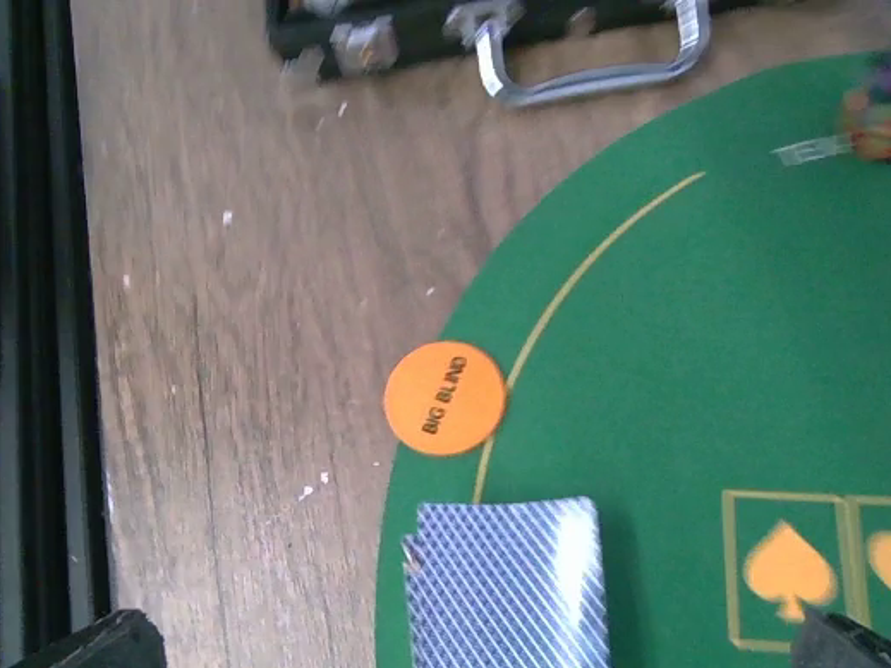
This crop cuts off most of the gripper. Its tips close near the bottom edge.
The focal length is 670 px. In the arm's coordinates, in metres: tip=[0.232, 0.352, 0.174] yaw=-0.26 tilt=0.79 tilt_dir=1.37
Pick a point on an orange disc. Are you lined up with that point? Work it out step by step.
Orange disc: pixel (447, 390)
Spot straight below the gripper: (501, 656)
Gap right in the picture ≈ -0.022 m
Gap up in the picture ≈ 0.102 m
Picture right, in the arm's axes = (cos(yaw), sin(yaw)) = (cos(-0.26), sin(-0.26)) = (0.966, -0.257)
Picture up, in the arm's axes = (-sin(yaw), cos(yaw)) = (0.257, 0.966)
Move = gap right × picture right + gap up × picture up = -0.022 × (0.966, -0.257) + 0.102 × (0.257, 0.966) = (0.005, 0.104) m
Goal = tip + move = (0.232, 0.352) + (0.005, 0.104) = (0.237, 0.456) m
Distance to move = √(0.005² + 0.104²) = 0.104 m
Lined up (within 0.02 m)? 0.104 ≥ 0.02, so no
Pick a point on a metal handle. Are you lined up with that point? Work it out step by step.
Metal handle: pixel (490, 26)
Spot straight below the gripper: (501, 656)
Gap right in the picture ≈ -0.003 m
Gap up in the picture ≈ 0.272 m
Picture right, in the arm's axes = (cos(yaw), sin(yaw)) = (cos(-0.26), sin(-0.26)) = (0.966, -0.257)
Picture up, in the arm's axes = (-sin(yaw), cos(yaw)) = (0.257, 0.966)
Move = gap right × picture right + gap up × picture up = -0.003 × (0.966, -0.257) + 0.272 × (0.257, 0.966) = (0.067, 0.264) m
Goal = tip + move = (0.232, 0.352) + (0.067, 0.264) = (0.299, 0.616) m
Distance to move = √(0.067² + 0.264²) = 0.272 m
Lined up (within 0.02 m)? 0.272 ≥ 0.02, so no
